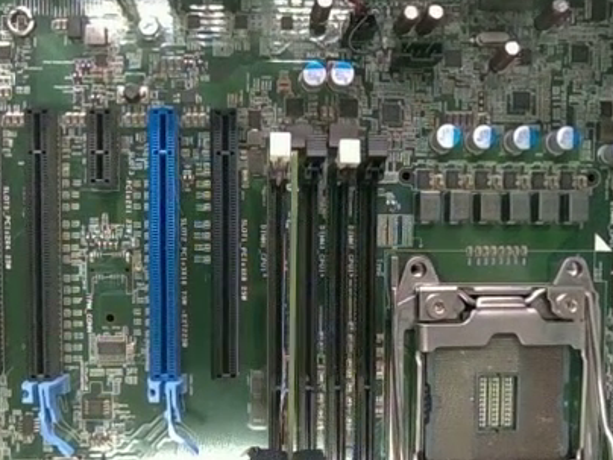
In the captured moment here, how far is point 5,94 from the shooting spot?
0.200 metres

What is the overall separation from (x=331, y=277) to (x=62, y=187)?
0.097 meters

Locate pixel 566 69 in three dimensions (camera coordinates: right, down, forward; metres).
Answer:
(0.091, -0.056, 0.221)

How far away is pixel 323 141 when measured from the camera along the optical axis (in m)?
0.193

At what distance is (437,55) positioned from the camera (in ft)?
0.684

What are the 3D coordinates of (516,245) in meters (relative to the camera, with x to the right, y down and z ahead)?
(0.074, 0.006, 0.216)

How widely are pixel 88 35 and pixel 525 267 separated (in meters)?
0.172

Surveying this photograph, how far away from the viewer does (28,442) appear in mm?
196

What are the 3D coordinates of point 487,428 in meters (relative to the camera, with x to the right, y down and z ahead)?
(0.064, 0.070, 0.210)

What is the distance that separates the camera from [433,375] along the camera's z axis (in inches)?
8.19

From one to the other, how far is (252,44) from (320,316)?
9.6 cm

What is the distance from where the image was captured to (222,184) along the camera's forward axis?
8.01 inches

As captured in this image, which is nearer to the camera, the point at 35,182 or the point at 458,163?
the point at 35,182

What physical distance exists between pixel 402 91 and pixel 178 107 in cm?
7.8

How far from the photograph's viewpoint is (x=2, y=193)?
0.198 m

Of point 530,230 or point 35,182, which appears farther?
point 530,230

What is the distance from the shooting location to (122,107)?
204mm

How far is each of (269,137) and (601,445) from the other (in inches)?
6.36

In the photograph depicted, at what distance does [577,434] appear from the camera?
0.214 metres

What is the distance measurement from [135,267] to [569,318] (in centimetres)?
15.2
